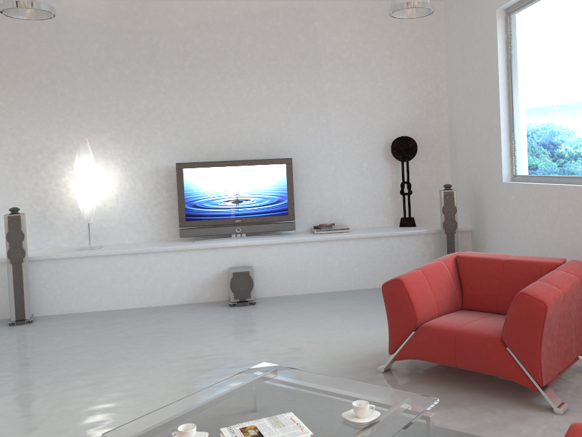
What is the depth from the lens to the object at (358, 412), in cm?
271.7
